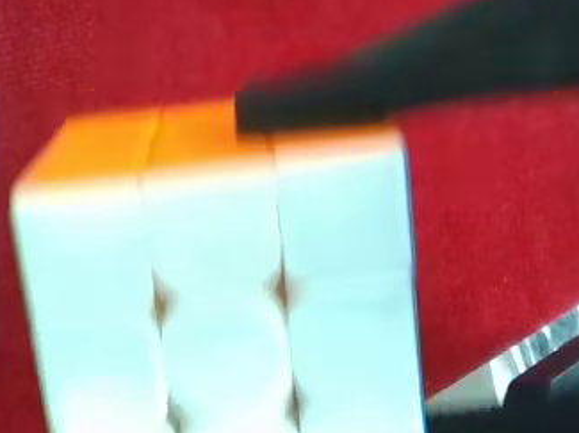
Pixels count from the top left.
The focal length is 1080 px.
Which has the lower depth value, the spot at pixel (209, 91) or the spot at pixel (18, 82)? Use a full sentence. In the comparison between the spot at pixel (209, 91) and the spot at pixel (18, 82), the closer to the camera is the spot at pixel (18, 82).
What's the camera-distance offset of the spot at pixel (419, 214) beyond the spot at pixel (9, 13)? Use a full sentence. With the spot at pixel (9, 13) set to zero depth, the spot at pixel (419, 214) sits at 0.176 metres.
distance from camera to the spot at pixel (15, 27)? Use a full sentence. The spot at pixel (15, 27) sits 0.418 metres from the camera.
The spot at pixel (467, 246) vs the spot at pixel (31, 403), which is nearer the lens? Use a full sentence. Between the spot at pixel (467, 246) and the spot at pixel (31, 403), the lens is nearest to the spot at pixel (31, 403).
Give the 3D distance separating the spot at pixel (209, 91) and the spot at pixel (31, 403). Use a full sentence. The straight-line distance between the spot at pixel (209, 91) and the spot at pixel (31, 403) is 0.163 metres.
If you measured straight from the spot at pixel (419, 214) to the spot at pixel (467, 246) with a ruler, what would you get? Use a full sentence. The 3D distance between the spot at pixel (419, 214) and the spot at pixel (467, 246) comes to 0.045 metres.
What's the distance between the spot at pixel (18, 82) and the spot at pixel (15, 27)? Use a full sentence. Going straight from the spot at pixel (18, 82) to the spot at pixel (15, 27) covers 0.021 metres.
